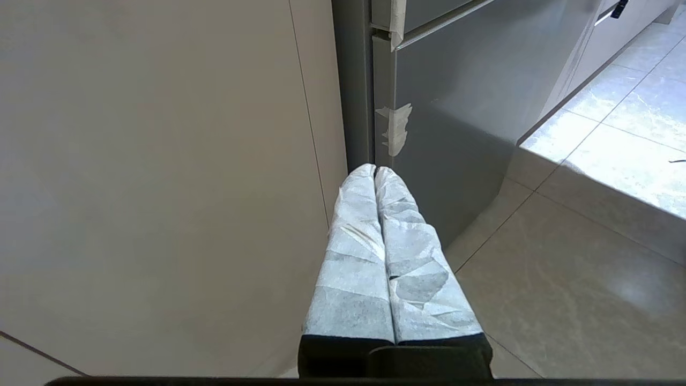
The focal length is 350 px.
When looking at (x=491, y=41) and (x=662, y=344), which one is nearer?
(x=491, y=41)

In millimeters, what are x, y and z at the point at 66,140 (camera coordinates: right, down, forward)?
(-309, -62, 382)

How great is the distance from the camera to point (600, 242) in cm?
122.7

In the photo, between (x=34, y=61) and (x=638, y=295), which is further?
(x=638, y=295)

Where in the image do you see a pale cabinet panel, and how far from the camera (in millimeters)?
(161, 161), 469 millimeters

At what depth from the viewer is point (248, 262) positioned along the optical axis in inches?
27.83

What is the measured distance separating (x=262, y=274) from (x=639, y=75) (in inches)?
83.88

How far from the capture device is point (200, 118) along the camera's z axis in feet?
1.554

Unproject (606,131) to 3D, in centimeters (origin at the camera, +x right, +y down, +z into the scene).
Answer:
(117.4, -29.4, 155.4)

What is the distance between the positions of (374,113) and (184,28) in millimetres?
346

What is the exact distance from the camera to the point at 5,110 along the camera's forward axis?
0.333 m

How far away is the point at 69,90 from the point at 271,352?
83.2cm

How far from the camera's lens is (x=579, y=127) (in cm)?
161.0

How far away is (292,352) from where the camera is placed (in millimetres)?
1082

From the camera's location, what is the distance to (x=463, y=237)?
1308 mm

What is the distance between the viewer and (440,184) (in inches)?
36.82

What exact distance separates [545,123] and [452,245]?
848 mm
